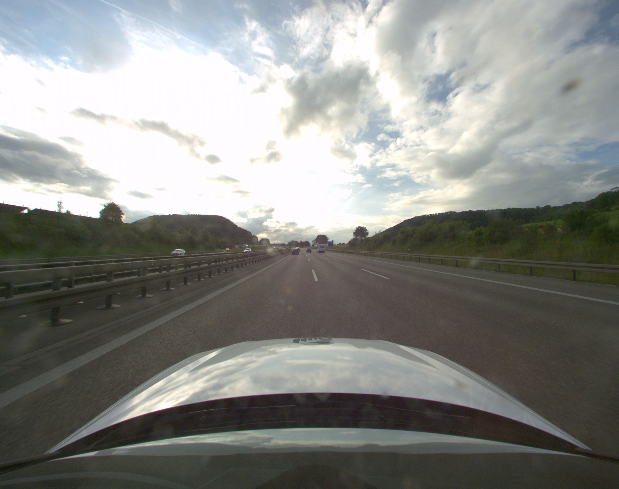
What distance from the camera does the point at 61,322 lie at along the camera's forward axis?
4.81 m

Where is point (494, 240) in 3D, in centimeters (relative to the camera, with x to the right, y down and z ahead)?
(1771, -39, 2325)

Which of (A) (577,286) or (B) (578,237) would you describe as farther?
(B) (578,237)

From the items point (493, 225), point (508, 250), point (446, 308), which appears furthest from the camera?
point (493, 225)

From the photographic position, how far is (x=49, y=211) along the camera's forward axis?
39821 millimetres

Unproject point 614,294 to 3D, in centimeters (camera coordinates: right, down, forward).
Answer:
(894, 144, 710)

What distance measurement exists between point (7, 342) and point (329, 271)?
502 inches

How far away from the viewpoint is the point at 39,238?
3081cm

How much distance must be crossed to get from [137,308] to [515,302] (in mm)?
9701

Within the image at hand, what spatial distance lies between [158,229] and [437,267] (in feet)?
227

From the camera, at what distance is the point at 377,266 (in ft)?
60.0

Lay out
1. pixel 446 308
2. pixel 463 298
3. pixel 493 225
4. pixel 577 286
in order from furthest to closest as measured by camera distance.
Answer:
pixel 493 225 > pixel 577 286 > pixel 463 298 > pixel 446 308

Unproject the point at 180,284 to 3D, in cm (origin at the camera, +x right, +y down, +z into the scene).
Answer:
(-529, 164, 991)

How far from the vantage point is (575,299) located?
658 cm

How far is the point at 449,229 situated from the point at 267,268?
25.5m

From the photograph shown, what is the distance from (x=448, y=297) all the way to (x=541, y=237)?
17867 mm

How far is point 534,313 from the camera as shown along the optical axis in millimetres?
5257

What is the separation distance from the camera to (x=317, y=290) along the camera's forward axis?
852 cm

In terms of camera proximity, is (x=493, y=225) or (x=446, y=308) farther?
(x=493, y=225)

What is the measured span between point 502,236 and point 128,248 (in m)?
59.7

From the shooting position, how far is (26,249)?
28032mm

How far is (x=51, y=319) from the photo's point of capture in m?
4.92
